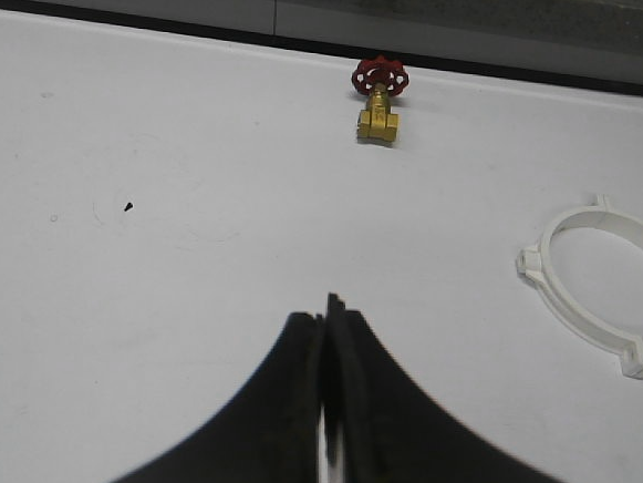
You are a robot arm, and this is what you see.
**Question:** What's the depth of the spot at pixel [282, 430] in this frame? Measure in cm.
**Answer:** 7

**Question:** Camera distance of the spot at pixel [640, 65]? Measure in cm.
**Answer:** 54

**Question:** Am I right that the spot at pixel [59, 208] is closer to the camera than the spot at pixel [279, 63], or not?
**Answer:** Yes

**Question:** How far does the camera sit from the spot at pixel [178, 339]? Measure in cm.
**Answer:** 35

**Question:** the depth at the spot at pixel [107, 4]? Measure in cm.
**Answer:** 54

**Question:** What is the Euclidean distance between the spot at pixel [640, 65] and the spot at pixel [277, 301]? Measure in cm.
**Answer:** 45

**Question:** Give me the range from the camera to the spot at pixel [277, 301]. Measure in cm.
**Answer:** 38

